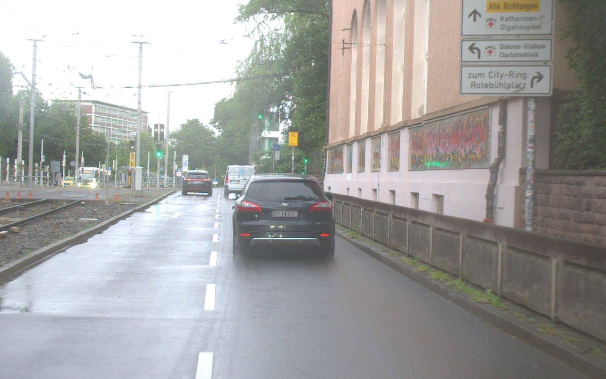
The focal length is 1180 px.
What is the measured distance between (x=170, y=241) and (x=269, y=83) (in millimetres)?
49454

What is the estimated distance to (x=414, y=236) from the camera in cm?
1967

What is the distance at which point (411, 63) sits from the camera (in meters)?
37.2

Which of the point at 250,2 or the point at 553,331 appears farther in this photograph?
the point at 250,2

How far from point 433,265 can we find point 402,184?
58.7ft

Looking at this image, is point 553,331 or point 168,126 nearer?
point 553,331

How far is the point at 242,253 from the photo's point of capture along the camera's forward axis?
1966 cm

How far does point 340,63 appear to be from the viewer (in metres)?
58.1

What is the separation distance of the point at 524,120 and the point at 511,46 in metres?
2.65

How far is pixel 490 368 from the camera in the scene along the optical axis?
9.24m

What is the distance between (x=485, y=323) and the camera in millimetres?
12146

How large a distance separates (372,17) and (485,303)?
110 feet

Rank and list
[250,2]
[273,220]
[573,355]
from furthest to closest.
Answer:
1. [250,2]
2. [273,220]
3. [573,355]

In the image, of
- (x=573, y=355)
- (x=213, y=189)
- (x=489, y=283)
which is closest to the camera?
(x=573, y=355)

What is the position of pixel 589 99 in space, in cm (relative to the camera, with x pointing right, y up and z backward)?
(493, 154, -2034)

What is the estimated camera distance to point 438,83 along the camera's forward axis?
29836 mm

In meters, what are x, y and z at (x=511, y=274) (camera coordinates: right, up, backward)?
(2.27, -0.93, -12.87)

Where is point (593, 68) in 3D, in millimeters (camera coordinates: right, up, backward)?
(4480, 1848, -18177)

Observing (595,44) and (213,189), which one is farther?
(213,189)

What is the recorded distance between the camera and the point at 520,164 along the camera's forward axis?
21220mm

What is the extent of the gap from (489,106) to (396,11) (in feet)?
60.1

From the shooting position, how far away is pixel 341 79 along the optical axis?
58103 mm

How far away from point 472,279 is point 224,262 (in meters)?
5.81
